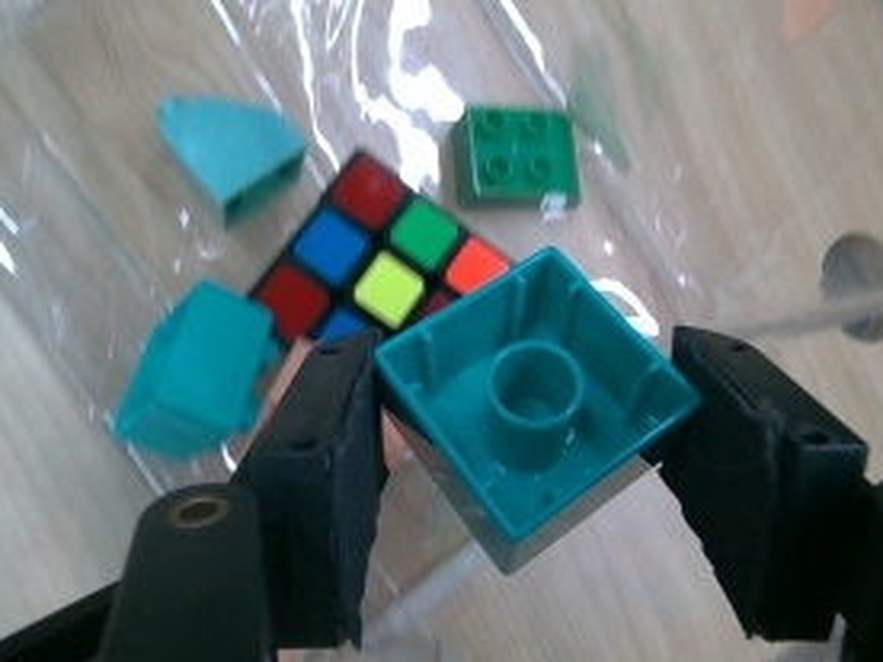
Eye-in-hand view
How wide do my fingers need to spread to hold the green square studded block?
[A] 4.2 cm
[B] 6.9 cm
A
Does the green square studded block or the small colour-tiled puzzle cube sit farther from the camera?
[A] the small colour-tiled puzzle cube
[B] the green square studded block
B
